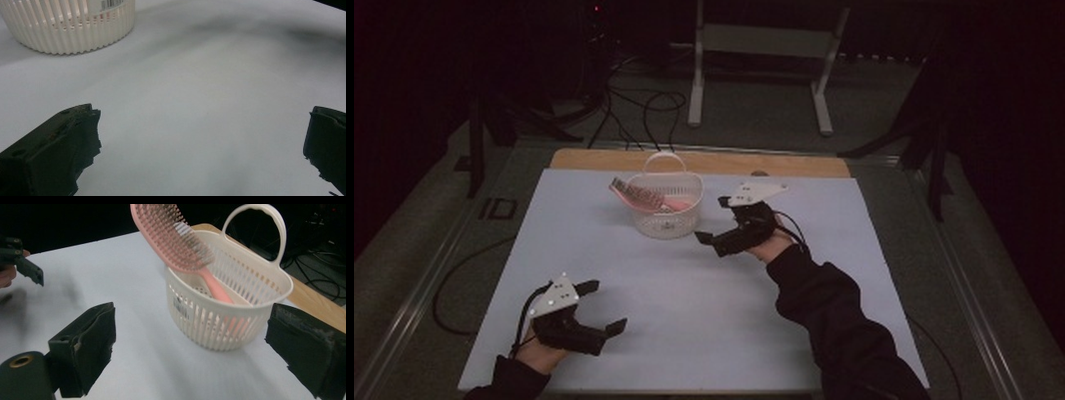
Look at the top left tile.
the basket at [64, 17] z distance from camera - 0.212 meters.
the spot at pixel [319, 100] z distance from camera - 0.234 meters.
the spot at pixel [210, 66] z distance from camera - 0.259 meters.
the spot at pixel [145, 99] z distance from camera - 0.207 meters.
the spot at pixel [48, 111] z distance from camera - 0.185 meters.
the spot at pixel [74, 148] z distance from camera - 0.070 meters.
